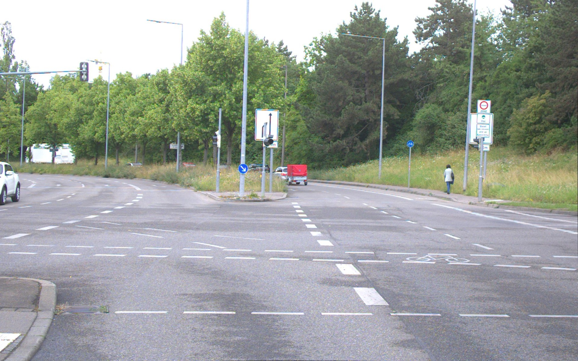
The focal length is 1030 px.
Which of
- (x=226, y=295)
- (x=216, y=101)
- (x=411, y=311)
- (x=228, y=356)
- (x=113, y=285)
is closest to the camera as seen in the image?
(x=228, y=356)

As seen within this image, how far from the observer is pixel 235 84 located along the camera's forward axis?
61860mm

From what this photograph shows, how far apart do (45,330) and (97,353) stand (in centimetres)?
114

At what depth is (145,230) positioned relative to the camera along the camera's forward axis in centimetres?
2331

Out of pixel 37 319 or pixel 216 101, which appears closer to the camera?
pixel 37 319

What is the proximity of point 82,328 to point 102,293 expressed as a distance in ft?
7.83

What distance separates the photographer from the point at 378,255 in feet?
57.1

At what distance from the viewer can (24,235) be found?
20.8 m

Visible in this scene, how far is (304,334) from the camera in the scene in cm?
922

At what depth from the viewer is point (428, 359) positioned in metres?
8.04

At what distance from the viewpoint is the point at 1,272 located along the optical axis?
1362 cm

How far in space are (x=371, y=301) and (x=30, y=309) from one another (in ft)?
12.0

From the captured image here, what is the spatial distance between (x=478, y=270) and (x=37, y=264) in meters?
6.39

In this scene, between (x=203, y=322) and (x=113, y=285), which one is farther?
(x=113, y=285)

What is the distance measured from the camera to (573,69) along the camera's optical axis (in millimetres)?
69707

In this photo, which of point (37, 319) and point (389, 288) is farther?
point (389, 288)

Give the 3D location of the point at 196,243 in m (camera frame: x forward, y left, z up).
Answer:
(19.55, 1.72, -1.25)

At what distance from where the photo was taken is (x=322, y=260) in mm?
16166

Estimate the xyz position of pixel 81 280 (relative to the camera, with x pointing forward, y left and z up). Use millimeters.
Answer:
(12862, 2570, -1282)

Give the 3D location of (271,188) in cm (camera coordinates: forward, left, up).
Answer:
(4649, 67, -52)

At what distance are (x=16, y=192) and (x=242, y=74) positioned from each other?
2661 cm

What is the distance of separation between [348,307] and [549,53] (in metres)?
63.1

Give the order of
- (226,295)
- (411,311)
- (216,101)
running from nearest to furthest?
(411,311)
(226,295)
(216,101)
